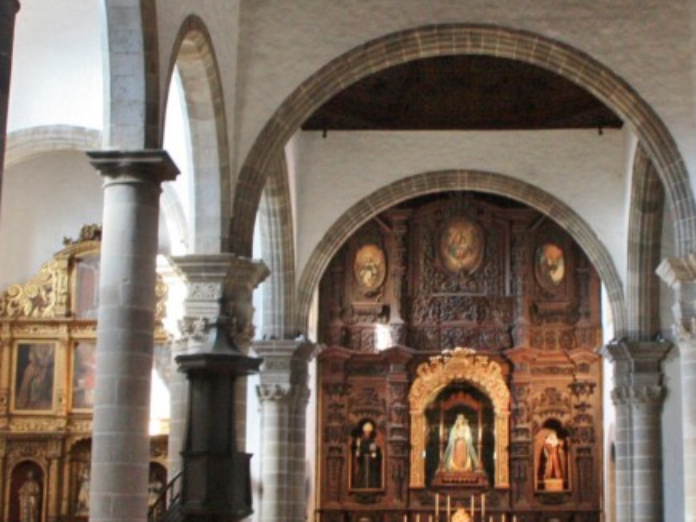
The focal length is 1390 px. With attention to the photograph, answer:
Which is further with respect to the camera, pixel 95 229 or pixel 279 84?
pixel 95 229

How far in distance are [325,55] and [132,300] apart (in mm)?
6948

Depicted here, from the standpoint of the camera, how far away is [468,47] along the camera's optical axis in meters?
19.3

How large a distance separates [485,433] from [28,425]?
10.2 meters

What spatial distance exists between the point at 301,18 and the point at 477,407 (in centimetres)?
1341

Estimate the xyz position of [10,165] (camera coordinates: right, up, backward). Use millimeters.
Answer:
(-5539, 1566, -23290)

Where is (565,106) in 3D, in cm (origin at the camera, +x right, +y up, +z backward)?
(393, 279, -2492)

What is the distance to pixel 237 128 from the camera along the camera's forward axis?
1885cm

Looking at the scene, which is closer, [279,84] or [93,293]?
[279,84]

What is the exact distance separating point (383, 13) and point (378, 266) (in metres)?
12.3

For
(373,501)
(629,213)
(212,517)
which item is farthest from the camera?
(373,501)

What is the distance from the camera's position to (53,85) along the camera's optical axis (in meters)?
21.5

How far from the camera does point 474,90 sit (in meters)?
24.5

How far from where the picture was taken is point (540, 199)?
25.8m

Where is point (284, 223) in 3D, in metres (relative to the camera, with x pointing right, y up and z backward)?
(-1.13, 0.67, -24.81)

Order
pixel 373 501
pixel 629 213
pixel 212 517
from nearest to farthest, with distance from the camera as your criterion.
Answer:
pixel 212 517 < pixel 629 213 < pixel 373 501

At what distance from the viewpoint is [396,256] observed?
31010 millimetres

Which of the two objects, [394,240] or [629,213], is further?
[394,240]

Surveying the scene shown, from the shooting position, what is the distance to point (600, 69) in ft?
61.4

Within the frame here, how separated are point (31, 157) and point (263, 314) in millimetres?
4951

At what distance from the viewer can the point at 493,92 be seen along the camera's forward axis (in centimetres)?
2452

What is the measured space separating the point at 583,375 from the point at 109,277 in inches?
728

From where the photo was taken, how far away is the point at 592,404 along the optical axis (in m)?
29.9
